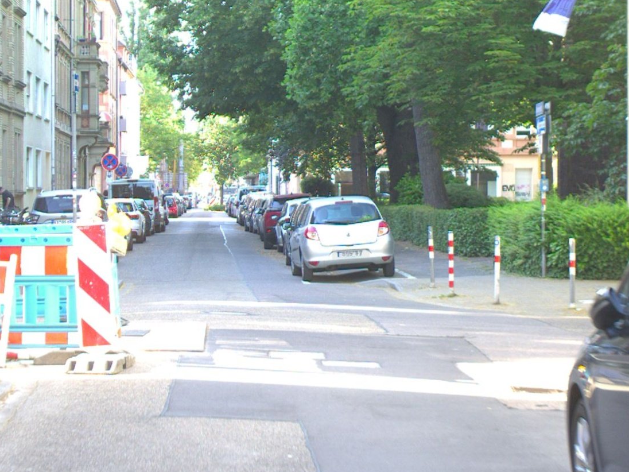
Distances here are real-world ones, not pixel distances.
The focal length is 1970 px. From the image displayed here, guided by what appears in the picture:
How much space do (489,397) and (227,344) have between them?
4.00 meters

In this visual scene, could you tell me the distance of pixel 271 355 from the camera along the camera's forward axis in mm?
18078

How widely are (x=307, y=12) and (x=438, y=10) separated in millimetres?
11898

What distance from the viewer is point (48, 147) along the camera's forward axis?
71.1m

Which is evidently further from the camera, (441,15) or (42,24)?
(42,24)

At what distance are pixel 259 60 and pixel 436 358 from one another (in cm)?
4636

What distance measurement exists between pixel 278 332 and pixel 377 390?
480 cm

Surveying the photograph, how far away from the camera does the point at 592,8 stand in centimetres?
4041

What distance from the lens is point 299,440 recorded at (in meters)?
12.2

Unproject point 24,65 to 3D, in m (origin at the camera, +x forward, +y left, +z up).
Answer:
(63.15, 9.37, 5.45)

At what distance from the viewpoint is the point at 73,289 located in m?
16.9

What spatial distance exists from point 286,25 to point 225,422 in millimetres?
45307

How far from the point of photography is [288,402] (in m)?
14.2

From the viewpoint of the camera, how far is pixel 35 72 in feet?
215

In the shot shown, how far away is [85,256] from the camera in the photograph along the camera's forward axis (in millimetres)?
16854

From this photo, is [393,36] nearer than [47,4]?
Yes

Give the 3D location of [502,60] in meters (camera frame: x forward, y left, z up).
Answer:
(41.97, -3.99, 3.70)

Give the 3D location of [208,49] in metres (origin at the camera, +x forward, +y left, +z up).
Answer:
(74.96, 4.06, 7.09)

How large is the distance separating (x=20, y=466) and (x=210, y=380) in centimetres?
463

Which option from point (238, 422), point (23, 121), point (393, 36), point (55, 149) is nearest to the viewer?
point (238, 422)

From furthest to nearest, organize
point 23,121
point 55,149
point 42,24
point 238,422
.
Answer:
1. point 55,149
2. point 42,24
3. point 23,121
4. point 238,422

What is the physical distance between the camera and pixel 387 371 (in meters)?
16.9
